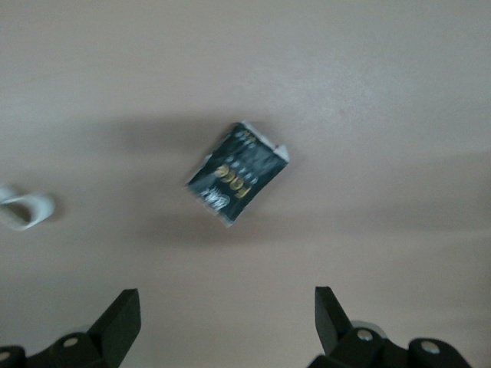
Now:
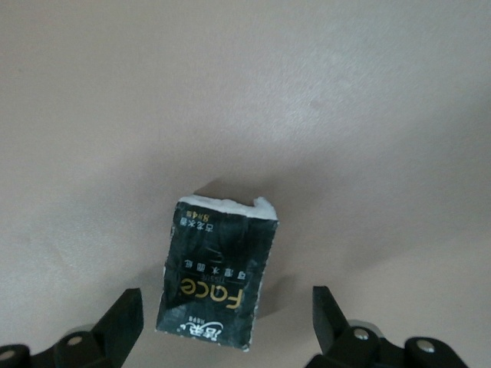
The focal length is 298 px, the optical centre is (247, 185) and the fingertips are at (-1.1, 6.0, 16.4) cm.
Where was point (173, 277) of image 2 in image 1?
[214, 162]
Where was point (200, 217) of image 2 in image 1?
[250, 137]
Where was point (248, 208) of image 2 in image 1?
[275, 148]
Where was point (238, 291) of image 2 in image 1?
[247, 189]
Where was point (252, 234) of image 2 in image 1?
[271, 163]
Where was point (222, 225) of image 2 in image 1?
[259, 148]
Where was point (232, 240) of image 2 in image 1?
[260, 159]
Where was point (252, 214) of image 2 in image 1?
[277, 151]
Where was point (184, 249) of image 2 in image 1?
[230, 150]
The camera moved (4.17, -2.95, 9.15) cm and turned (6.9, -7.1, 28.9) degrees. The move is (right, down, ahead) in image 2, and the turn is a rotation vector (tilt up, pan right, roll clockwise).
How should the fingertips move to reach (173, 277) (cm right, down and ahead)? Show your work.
In image 1: (214, 162)
Lens distortion: small
With the camera's turn undone = (214, 162) rotated by (-6.9, 7.1, -28.9) degrees = (251, 206)
Disparity in x = 251 - 173 = 78 px
Pixels from centre = 251 - 247 = 4 px
Depth = (focal length × move right - pixels from centre × move ahead) / disparity = (298 × 4.17 - 4 × 9.15) / 78 = (1242.66 - 36.6) / 78 = 1206.06 / 78 = 15.5 cm
Right of the camera = (x - centre x) × depth / focal length = (173 - 247) × 15.5 / 298 = -3.8 cm
Down from the camera = (y - centre y) × depth / focal length = (277 - 185) × 15.5 / 298 = 4.8 cm
Offset = (right, down, depth) - fingertips = (-3.8, 4.8, 15.5) - (-1.1, 6.0, 16.4) = (-2.7, -1.2, -0.9) cm
Would closing now pinch that exact spot? maybe
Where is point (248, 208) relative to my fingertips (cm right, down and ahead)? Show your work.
In image 1: (275, 148)
Lens distortion: small
With the camera's turn undone = (275, 148) rotated by (-6.9, 7.1, -28.9) degrees = (298, 164)
Disparity in x = 298 - 248 = 50 px
Pixels from centre = 298 - 247 = 51 px
Depth = (focal length × move right - pixels from centre × move ahead) / disparity = (298 × 4.17 - 51 × 9.15) / 50 = (1242.66 - 466.65) / 50 = 776.01 / 50 = 15.5 cm
Right of the camera = (x - centre x) × depth / focal length = (248 - 247) × 15.5 / 298 = 0.1 cm
Down from the camera = (y - centre y) × depth / focal length = (208 - 185) × 15.5 / 298 = 1.2 cm
Offset = (right, down, depth) - fingertips = (0.1, 1.2, 15.5) - (-1.1, 6.0, 16.4) = (1.2, -4.8, -0.9) cm
Would closing now pinch that exact spot? no
